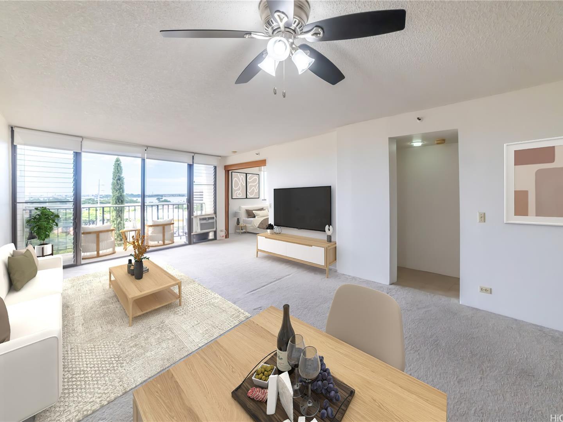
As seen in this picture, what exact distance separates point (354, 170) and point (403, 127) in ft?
2.92

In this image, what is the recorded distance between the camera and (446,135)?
111 inches

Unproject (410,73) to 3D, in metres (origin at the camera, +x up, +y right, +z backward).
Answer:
(1.25, 1.18, -1.92)

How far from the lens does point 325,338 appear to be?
1104 millimetres

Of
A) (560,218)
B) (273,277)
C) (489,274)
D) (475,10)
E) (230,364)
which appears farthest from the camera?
(273,277)

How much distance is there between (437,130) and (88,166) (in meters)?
6.15

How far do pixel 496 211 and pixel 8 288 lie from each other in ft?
17.3

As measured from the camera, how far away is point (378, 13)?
101cm

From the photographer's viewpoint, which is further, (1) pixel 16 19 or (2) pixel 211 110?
(2) pixel 211 110

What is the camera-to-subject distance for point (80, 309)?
2687 millimetres

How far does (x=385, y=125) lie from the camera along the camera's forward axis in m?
3.08

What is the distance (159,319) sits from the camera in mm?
2443

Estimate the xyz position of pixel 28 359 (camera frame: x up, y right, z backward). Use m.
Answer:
(-0.86, -1.46, -1.36)

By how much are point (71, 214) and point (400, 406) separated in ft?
18.7

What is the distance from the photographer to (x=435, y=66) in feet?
5.94

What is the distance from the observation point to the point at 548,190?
6.61 feet

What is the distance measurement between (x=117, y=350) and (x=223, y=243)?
4.26 meters

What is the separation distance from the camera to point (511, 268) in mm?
2238

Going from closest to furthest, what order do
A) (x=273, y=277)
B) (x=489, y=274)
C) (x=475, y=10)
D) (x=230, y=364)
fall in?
(x=230, y=364) → (x=475, y=10) → (x=489, y=274) → (x=273, y=277)

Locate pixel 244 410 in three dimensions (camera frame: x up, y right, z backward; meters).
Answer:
(-0.69, -0.12, -0.76)

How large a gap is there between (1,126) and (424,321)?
19.4ft

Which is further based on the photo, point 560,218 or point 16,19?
point 560,218
